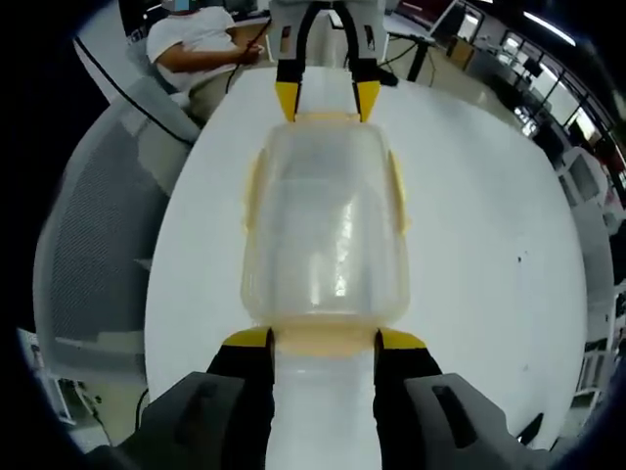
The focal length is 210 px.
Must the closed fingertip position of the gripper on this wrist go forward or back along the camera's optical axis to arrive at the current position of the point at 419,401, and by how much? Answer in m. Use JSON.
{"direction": "back", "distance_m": 0.082}

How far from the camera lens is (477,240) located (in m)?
0.247

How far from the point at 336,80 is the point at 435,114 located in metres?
0.237

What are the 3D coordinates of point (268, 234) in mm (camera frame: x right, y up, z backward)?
(-46, 3, -175)

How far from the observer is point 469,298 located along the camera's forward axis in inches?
8.51

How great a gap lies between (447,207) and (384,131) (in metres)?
0.163

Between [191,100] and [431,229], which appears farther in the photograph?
[191,100]

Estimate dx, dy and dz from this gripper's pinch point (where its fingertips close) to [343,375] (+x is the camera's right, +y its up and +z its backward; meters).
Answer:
(0.012, -0.089, -0.056)

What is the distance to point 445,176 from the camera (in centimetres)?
28.3

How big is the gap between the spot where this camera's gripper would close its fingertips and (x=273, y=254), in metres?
0.079

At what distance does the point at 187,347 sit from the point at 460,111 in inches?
28.95

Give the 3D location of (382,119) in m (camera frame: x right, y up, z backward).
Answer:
(0.112, 0.216, -0.322)

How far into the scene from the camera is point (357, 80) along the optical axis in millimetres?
137

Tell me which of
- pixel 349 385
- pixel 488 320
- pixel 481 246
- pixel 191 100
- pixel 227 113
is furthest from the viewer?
pixel 191 100

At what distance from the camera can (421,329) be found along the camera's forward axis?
0.202 metres

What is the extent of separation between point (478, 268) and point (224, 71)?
96.6 centimetres

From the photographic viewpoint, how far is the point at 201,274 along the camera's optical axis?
8.37 inches

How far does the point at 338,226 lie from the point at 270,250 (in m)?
0.062

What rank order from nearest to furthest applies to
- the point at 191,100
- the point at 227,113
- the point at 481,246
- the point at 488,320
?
the point at 488,320 → the point at 481,246 → the point at 227,113 → the point at 191,100

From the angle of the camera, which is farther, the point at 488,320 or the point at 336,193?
the point at 488,320

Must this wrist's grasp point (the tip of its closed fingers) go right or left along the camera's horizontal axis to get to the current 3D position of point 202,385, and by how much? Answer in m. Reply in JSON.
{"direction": "left", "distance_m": 0.052}

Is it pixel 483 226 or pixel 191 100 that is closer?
pixel 483 226

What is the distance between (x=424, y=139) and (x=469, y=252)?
21.3 centimetres

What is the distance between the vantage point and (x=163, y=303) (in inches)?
7.71

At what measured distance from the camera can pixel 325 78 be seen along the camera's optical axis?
1.229ft

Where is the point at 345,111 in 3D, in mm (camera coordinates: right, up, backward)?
(44, 231, -324)

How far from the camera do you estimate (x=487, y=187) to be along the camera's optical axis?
28.8cm
